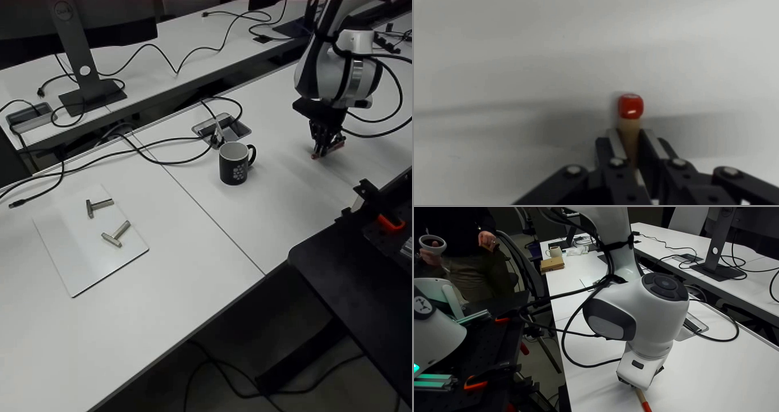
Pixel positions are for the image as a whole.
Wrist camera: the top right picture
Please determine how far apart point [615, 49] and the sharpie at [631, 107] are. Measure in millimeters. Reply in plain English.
Just about 32 mm.
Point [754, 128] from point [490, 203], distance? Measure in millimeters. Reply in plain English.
The distance is about 166 mm.
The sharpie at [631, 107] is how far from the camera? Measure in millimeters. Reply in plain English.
It's roughly 161 mm from the lens.
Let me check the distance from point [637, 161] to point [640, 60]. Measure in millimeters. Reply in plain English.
The distance is about 56 mm.
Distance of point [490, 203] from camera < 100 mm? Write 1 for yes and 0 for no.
0
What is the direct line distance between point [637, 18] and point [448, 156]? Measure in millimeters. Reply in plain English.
Approximately 137 mm.
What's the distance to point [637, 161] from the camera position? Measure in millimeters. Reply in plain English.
It's 169 mm away.
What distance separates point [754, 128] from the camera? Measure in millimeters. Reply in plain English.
I'd say 177 mm.
